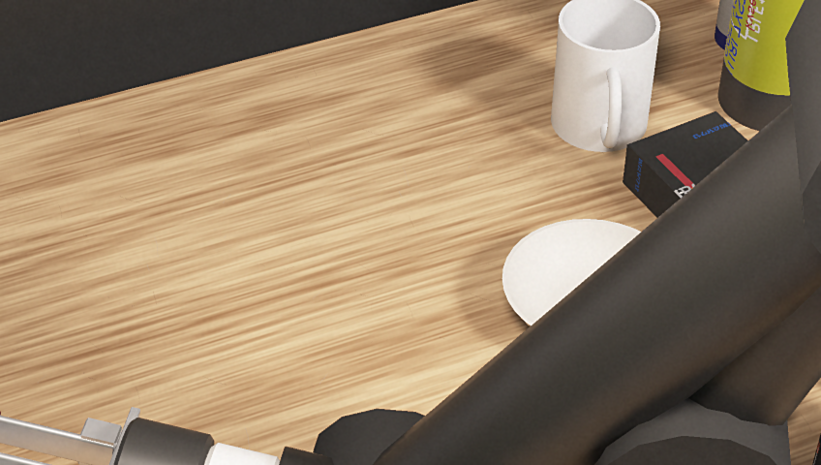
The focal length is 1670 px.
How much distance separates the camera from the point at x=178, y=227? Give it in m. about 1.28 m
Is the distance from the camera to the point at x=511, y=382 smaller than the distance from the camera to the point at x=519, y=72? yes
What distance separates the point at x=515, y=262 from the mug at x=604, y=79? Give it in m. about 0.18 m
Which would the camera see as farther away: the point at x=370, y=455 or the point at x=585, y=145? the point at x=585, y=145
So how far away from us is the mug at x=604, y=79 in this picture? Give it in m. about 1.30 m
What's the range from the camera to the point at x=515, y=262? Give it in m. about 1.22 m
The point at x=562, y=260 is how far from the camera? Give it in m. about 1.24 m
